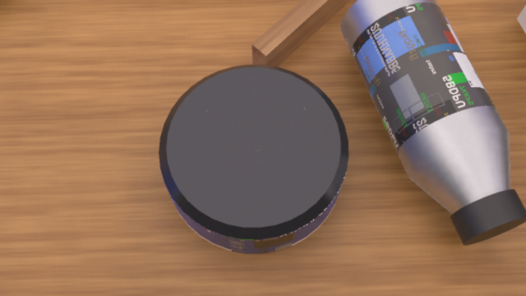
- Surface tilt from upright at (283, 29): 90°
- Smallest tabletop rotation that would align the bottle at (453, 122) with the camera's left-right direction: 71°
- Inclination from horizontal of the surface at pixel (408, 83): 36°
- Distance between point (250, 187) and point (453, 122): 3.6 in
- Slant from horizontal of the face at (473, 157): 26°
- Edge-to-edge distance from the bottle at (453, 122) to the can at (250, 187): 0.8 in
